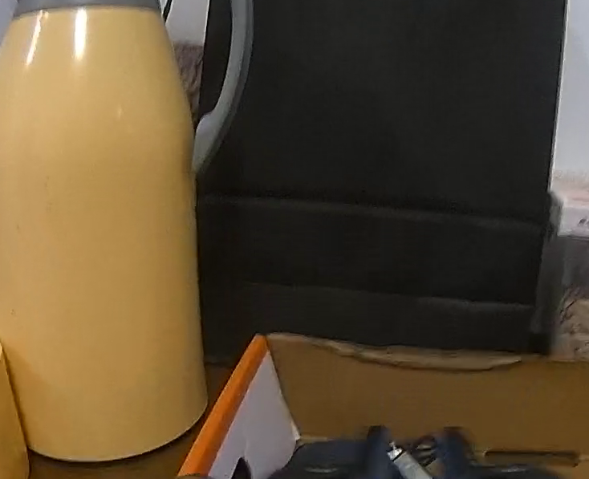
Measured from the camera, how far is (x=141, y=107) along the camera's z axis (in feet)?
0.995

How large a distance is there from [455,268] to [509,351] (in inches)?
2.96

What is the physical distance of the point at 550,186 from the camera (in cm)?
38.8

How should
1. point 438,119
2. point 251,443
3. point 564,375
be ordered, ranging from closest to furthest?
point 251,443 → point 564,375 → point 438,119

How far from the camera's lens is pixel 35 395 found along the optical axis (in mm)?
308

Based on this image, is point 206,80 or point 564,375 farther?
point 206,80

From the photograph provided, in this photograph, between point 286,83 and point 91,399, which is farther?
point 286,83

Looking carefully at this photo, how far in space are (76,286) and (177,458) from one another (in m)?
0.116

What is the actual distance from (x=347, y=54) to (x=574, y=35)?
21.9 cm

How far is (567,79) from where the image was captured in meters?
0.473

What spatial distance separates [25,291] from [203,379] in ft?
0.433

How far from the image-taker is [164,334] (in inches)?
13.16

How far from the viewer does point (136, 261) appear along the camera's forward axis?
0.314 meters

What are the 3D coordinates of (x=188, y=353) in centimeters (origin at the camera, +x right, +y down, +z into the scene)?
(-6.6, 6.7, 35.6)

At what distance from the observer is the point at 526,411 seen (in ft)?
1.023

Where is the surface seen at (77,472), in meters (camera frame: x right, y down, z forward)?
(-0.130, 0.129, 0.312)

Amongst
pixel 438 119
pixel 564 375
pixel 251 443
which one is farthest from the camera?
pixel 438 119

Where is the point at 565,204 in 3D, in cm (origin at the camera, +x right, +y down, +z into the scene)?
(16.8, -2.4, 34.9)

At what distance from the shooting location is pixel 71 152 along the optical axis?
0.938 feet

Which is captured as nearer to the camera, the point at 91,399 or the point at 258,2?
the point at 91,399

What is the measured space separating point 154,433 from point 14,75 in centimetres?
21.3

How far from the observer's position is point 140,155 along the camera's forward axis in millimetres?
303

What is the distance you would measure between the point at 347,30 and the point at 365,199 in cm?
12.0
